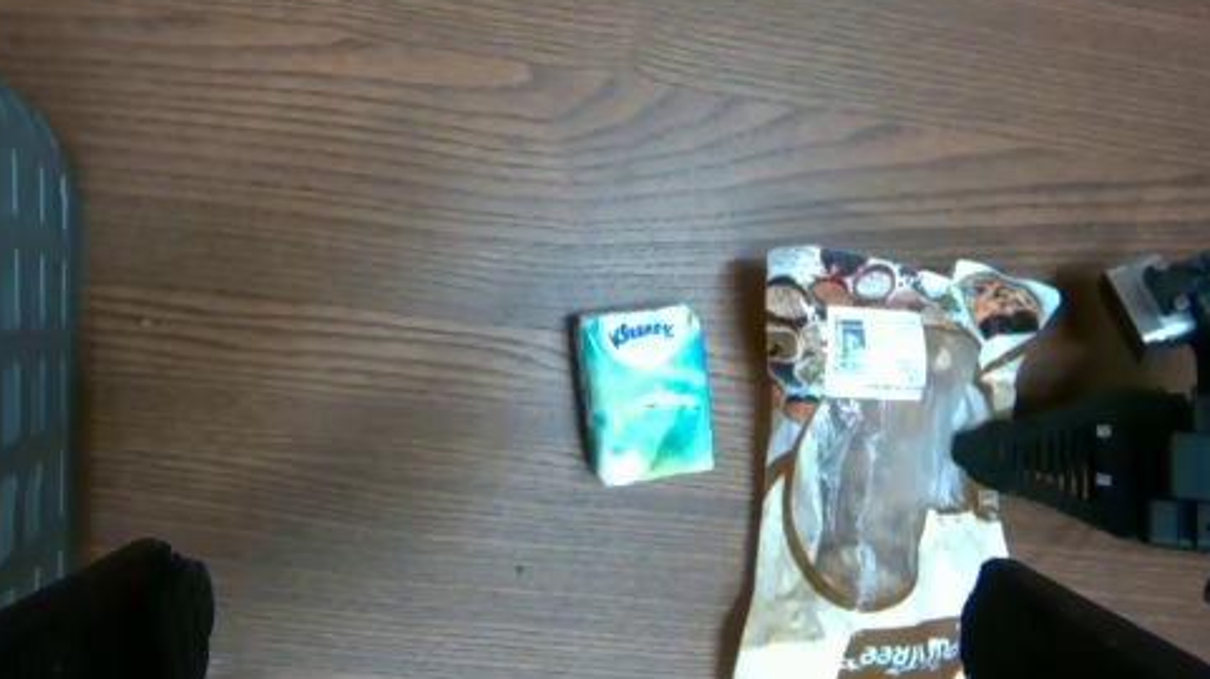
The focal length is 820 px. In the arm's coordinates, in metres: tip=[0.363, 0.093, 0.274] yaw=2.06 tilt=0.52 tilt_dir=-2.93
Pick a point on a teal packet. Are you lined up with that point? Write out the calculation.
Teal packet: at (642, 348)
Spot straight below the gripper: (480, 402)
Error right in the image: about 0.069 m
Error up in the image: about 0.025 m
Image right, in the arm's axes = (cos(yaw), sin(yaw)) = (cos(2.06), sin(2.06)) = (-0.470, 0.883)
Image up, in the arm's axes = (-sin(yaw), cos(yaw)) = (-0.883, -0.470)
Move = error right * image right + error up * image up = 0.069 * (-0.470, 0.883) + 0.025 * (-0.883, -0.470) = (-0.055, 0.049) m
Goal = tip + move = (0.363, 0.093) + (-0.055, 0.049) = (0.308, 0.142) m
Distance to move = sqrt((-0.055)^2 + 0.049^2) = 0.074 m
Lined up (within 0.02 m)? 0.074 >= 0.02, so no
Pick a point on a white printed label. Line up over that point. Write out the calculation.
White printed label: at (879, 335)
Spot straight below the gripper: (480, 402)
Error right in the image: about 0.185 m
Error up in the image: about 0.031 m
Image right, in the arm's axes = (cos(yaw), sin(yaw)) = (cos(2.06), sin(2.06)) = (-0.470, 0.883)
Image up, in the arm's axes = (-sin(yaw), cos(yaw)) = (-0.883, -0.470)
Move = error right * image right + error up * image up = 0.185 * (-0.470, 0.883) + 0.031 * (-0.883, -0.470) = (-0.114, 0.149) m
Goal = tip + move = (0.363, 0.093) + (-0.114, 0.149) = (0.249, 0.242) m
Distance to move = sqrt((-0.114)^2 + 0.149^2) = 0.188 m
Lined up before moving (within 0.02 m)? 0.188 >= 0.02, so no
